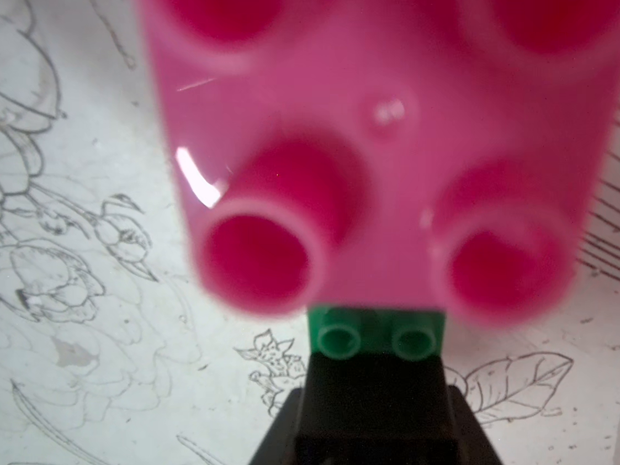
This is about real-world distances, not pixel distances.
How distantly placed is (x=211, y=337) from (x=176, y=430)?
4.7cm

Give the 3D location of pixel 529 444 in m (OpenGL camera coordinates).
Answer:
(0.078, -0.070, -0.128)

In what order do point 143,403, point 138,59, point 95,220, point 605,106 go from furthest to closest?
point 143,403, point 95,220, point 138,59, point 605,106

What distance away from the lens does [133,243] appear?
11.0cm

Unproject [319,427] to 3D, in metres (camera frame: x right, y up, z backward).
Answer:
(0.003, -0.036, -0.078)

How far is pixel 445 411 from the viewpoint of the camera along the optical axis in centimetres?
7.8

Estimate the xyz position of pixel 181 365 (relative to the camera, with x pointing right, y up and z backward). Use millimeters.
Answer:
(-39, -39, -132)

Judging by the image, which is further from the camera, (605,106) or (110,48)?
(110,48)

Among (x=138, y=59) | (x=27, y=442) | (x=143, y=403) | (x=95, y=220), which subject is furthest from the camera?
(x=27, y=442)

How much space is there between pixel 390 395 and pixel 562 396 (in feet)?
0.245

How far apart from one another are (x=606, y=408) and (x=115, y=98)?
0.166 m

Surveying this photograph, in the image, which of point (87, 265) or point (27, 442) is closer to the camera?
point (87, 265)

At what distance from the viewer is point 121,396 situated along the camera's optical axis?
0.144 metres

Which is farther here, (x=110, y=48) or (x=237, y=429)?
(x=237, y=429)

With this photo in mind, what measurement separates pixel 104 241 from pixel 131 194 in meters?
0.017

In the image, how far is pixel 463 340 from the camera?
10.9cm

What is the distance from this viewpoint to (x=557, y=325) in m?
0.101

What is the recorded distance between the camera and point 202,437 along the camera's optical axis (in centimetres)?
15.0

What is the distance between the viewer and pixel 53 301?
0.412ft

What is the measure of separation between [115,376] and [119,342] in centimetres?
1.6

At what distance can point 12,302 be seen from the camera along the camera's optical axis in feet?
0.421

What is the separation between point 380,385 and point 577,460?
0.342ft

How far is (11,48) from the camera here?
0.292 ft
